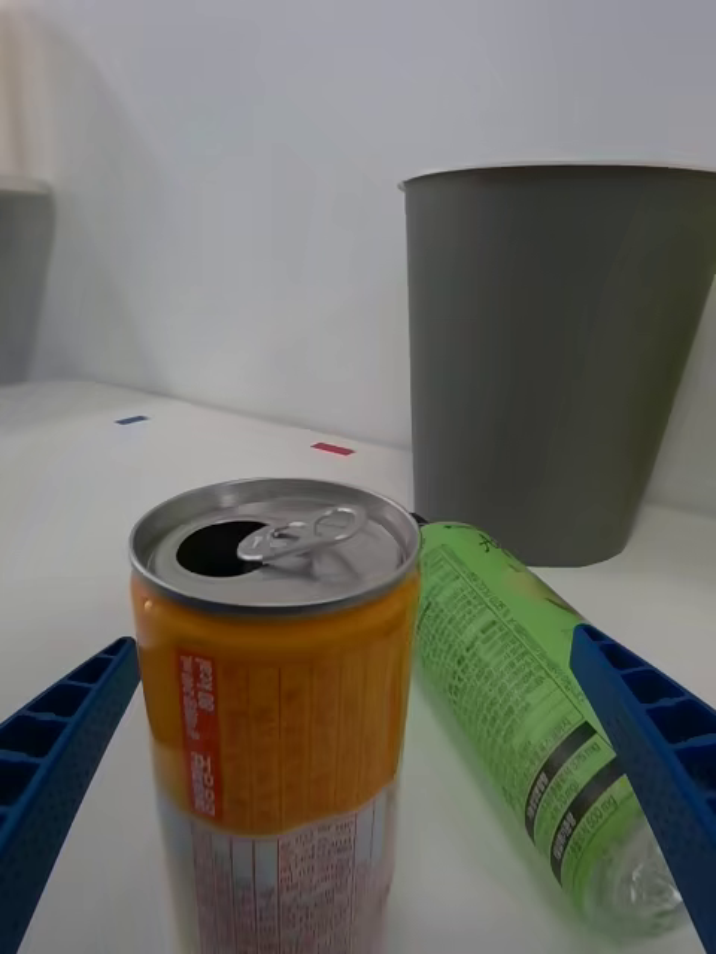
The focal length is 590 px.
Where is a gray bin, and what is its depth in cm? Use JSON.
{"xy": [548, 349], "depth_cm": 32.2}
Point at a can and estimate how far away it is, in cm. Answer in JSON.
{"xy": [275, 661], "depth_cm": 8.5}
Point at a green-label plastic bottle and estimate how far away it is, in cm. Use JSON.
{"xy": [495, 644], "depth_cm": 20.4}
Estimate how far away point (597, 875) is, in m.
0.148
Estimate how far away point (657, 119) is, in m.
0.403
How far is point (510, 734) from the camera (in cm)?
18.0
